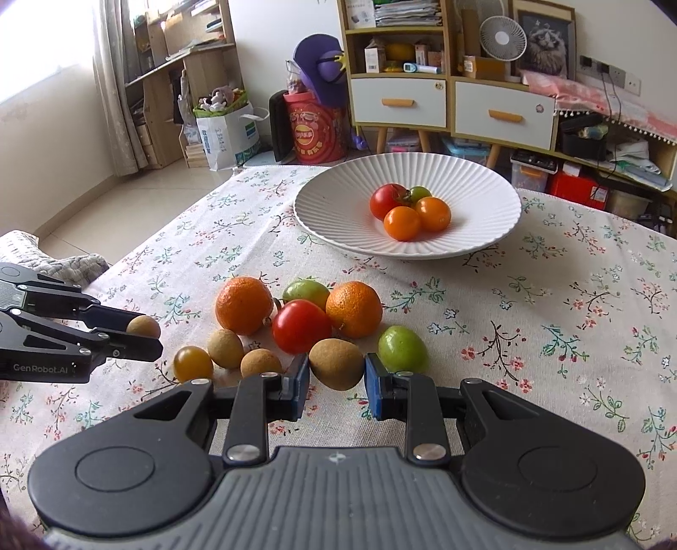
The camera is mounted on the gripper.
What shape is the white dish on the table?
It is round, with a ridged, fluted rim.
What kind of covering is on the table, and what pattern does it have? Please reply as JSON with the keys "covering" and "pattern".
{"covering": "tablecloth", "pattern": "floral sprigs"}
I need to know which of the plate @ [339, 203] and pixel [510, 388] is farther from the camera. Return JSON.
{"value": "plate @ [339, 203]"}
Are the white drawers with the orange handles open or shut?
Both of the white drawers are shut.
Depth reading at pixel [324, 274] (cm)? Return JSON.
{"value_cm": 26.1}
